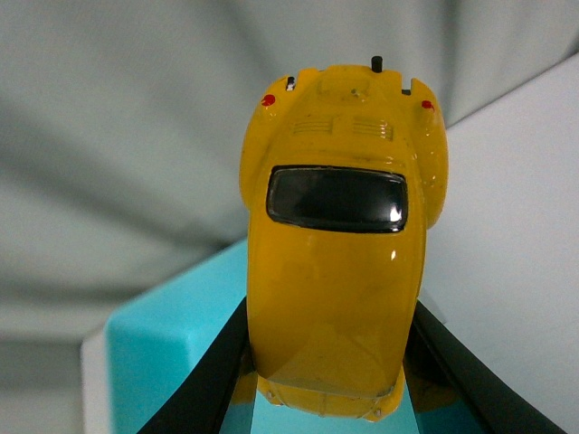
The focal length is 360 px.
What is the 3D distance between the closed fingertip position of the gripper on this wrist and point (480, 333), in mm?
242

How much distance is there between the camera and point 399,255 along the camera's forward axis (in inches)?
2.62

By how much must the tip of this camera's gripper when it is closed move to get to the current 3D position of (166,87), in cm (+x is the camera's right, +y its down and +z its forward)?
(-7.6, -9.5, 9.3)

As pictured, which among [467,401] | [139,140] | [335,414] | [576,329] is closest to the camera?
[467,401]

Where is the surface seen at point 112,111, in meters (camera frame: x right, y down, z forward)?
(-0.096, -0.060, 0.194)

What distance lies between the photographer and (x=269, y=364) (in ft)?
0.253

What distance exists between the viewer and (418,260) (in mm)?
69

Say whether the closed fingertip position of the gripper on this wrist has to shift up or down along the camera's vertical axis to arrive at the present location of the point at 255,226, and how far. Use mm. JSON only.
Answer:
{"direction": "up", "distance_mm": 21}

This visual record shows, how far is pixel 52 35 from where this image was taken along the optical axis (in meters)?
0.153

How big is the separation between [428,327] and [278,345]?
0.032 metres

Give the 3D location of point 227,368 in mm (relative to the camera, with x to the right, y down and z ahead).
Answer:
(-11, 27, 67)

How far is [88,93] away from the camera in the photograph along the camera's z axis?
7.10 inches

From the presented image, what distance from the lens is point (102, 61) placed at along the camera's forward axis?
170 mm

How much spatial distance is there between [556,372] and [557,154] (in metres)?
0.182

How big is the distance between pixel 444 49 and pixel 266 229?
252 mm

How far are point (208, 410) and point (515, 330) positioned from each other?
29.3 centimetres

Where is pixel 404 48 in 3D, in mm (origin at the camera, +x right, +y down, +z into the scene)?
(77, -116, 239)

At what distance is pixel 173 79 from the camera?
193 mm

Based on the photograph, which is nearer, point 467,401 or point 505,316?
point 467,401

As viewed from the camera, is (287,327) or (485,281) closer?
(287,327)

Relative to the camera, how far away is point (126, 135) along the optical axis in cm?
21.1

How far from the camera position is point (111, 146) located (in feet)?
0.706

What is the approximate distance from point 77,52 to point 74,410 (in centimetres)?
41.7

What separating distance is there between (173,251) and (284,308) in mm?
300

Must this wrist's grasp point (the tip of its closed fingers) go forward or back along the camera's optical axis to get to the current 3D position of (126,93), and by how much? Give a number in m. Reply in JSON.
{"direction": "forward", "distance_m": 0.086}

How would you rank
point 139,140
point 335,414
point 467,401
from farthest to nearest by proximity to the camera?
point 139,140
point 335,414
point 467,401

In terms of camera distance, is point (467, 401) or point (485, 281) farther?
point (485, 281)
